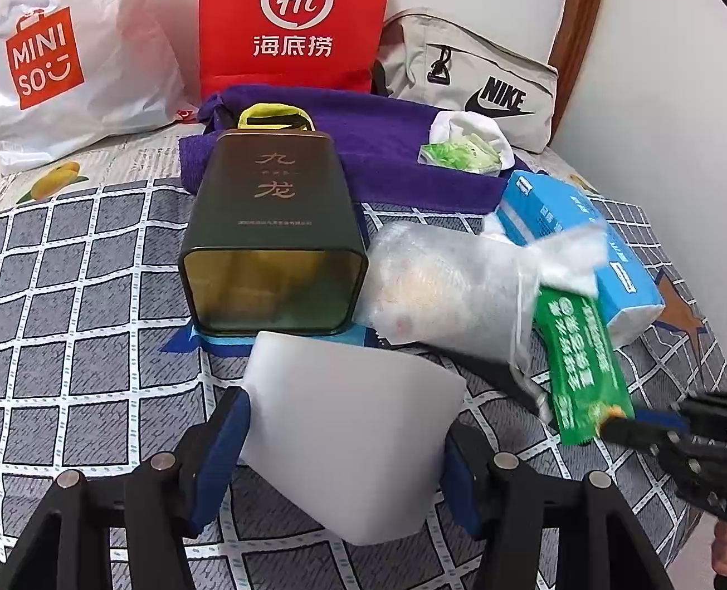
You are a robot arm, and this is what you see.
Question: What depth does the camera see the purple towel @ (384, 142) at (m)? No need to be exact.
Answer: 0.36 meters

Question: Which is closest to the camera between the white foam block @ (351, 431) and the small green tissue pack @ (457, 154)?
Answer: The white foam block

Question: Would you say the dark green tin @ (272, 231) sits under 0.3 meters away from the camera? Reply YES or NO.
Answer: YES

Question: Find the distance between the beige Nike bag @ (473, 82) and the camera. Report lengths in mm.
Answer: 408 millimeters

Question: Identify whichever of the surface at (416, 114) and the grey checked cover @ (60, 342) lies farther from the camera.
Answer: The surface at (416, 114)

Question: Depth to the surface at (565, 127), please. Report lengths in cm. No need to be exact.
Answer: 65 centimeters

